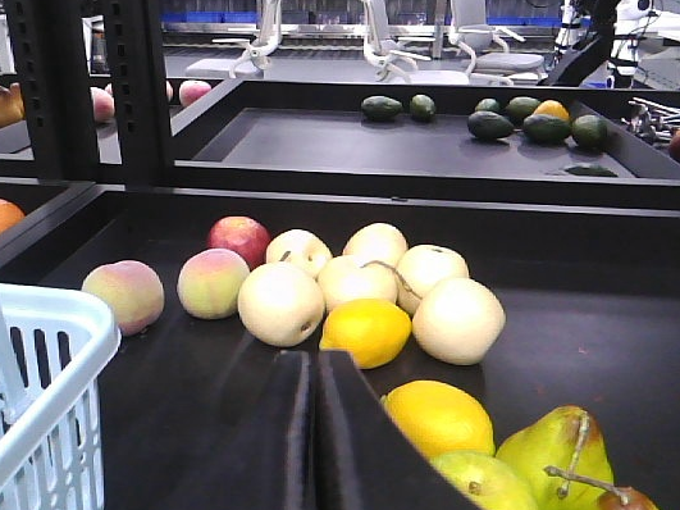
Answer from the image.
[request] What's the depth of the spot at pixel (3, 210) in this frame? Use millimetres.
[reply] 749 mm
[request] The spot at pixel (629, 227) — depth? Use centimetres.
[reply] 80.3 cm
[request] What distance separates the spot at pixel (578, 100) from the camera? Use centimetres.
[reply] 151.9 cm
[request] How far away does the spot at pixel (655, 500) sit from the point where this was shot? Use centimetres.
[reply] 47.1 cm
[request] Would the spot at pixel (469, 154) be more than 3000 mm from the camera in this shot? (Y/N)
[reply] N
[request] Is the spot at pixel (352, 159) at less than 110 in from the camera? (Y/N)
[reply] Y
